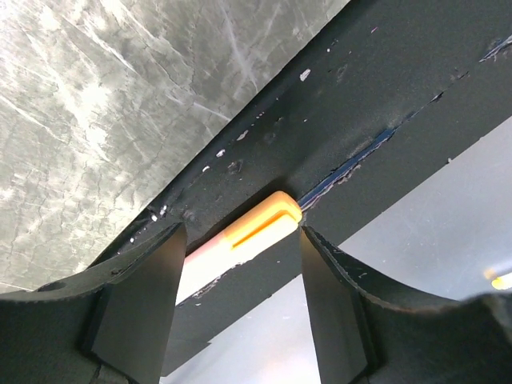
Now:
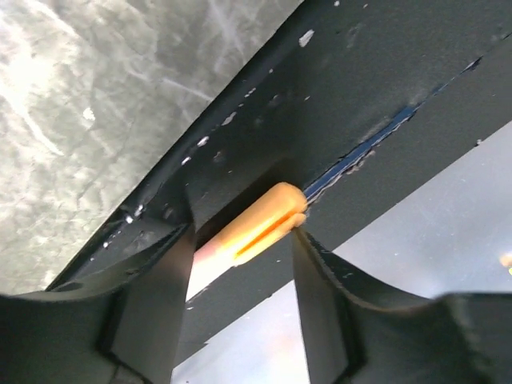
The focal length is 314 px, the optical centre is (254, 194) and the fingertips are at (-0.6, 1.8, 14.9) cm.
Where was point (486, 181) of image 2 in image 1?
[459, 195]
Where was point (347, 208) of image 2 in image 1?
[339, 214]
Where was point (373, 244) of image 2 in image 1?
[362, 249]
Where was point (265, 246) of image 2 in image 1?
[266, 246]
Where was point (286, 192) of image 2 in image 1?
[281, 199]
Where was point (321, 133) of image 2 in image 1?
[316, 149]
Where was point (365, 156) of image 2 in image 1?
[352, 169]
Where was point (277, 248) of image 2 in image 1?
[278, 248]
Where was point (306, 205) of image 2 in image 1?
[302, 210]
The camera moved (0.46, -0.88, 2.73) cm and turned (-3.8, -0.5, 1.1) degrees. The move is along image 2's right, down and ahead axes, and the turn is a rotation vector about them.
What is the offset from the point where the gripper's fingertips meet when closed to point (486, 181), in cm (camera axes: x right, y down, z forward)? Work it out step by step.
Match in image 1: (459, 195)
Lens distortion: small
With the camera's turn undone = (459, 195) rotated by (3.8, 0.5, -1.1) degrees = (463, 170)
Disparity in x = 463 - 486 = -23 px
Pixels from centre = 463 - 254 = 209 px
Depth = (focal length * move right - pixels from centre * move ahead) / disparity = (314 * 0.46 - 209 * 2.73) / (-23) = (144.44 - 570.57) / (-23) = -426.13 / (-23) = 18.5 cm
Right of the camera: about 13.8 cm
Down from the camera: about -0.8 cm
From the fingertips = (right, down, depth) - fingertips = (13.8, -0.8, 18.5) - (-0.6, 1.8, 14.9) = (14.4, -2.6, 3.6) cm
Between the fingers? no
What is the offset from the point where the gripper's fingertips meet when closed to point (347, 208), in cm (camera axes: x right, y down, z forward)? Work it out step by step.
Match in image 1: (339, 214)
Lens distortion: small
With the camera's turn undone = (339, 214) rotated by (3.8, 0.5, -1.1) degrees = (342, 192)
Disparity in y = 192 - 208 = -16 px
Pixels from centre = 192 - 194 = -2 px
Depth = (focal length * move down - pixels from centre * move ahead) / disparity = (314 * (-0.88) - (-2) * 2.73) / (-16) = (-276.32 - (-5.46)) / (-16) = -270.86 / (-16) = 16.9 cm
Right of the camera = (x - centre x) * depth / focal length = (347 - 254) * 16.9 / 314 = 5.0 cm
Down from the camera = (y - centre y) * depth / focal length = (208 - 194) * 16.9 / 314 = 0.8 cm
From the fingertips = (right, down, depth) - fingertips = (5.0, 0.8, 16.9) - (-0.6, 1.8, 14.9) = (5.6, -1.0, 2.0) cm
Between the fingers? no
